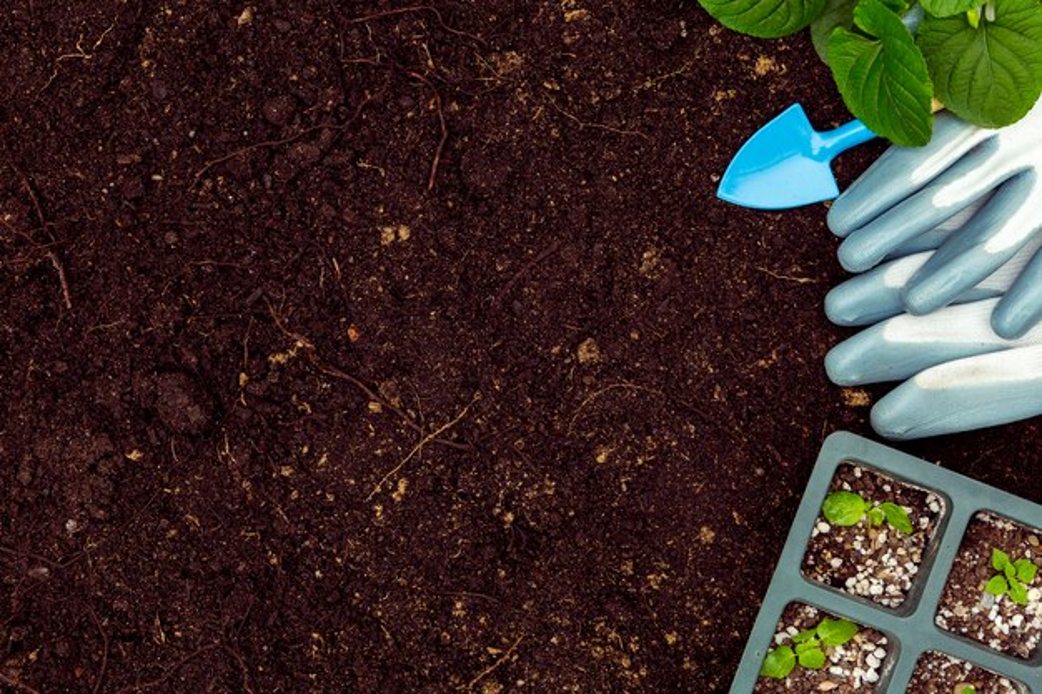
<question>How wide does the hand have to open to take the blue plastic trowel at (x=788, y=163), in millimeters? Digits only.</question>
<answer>45</answer>
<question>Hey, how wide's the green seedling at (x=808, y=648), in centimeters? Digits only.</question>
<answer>2.0</answer>
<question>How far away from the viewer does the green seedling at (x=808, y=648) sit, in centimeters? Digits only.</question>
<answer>78.5</answer>
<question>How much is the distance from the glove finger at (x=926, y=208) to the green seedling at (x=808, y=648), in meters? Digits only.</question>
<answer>0.225</answer>
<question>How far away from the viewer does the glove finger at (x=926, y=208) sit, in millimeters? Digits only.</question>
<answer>765</answer>
